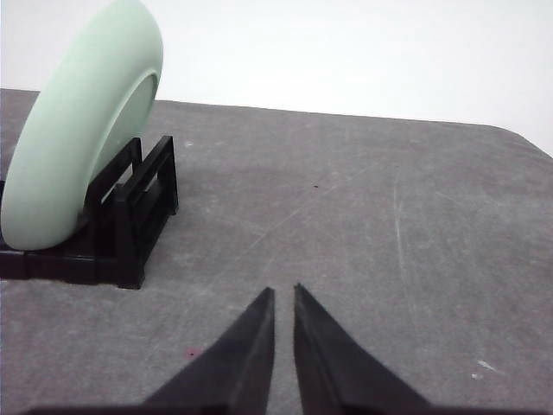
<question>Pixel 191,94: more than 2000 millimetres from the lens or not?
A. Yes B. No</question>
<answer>B</answer>
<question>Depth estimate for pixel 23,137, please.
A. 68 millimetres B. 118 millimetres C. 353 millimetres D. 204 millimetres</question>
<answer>D</answer>
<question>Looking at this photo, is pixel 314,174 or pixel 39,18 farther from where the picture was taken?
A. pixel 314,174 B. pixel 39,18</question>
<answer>B</answer>
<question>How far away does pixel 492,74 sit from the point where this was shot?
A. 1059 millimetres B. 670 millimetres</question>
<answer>B</answer>
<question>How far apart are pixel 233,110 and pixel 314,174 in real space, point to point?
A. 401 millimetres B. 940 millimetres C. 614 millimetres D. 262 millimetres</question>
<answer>D</answer>
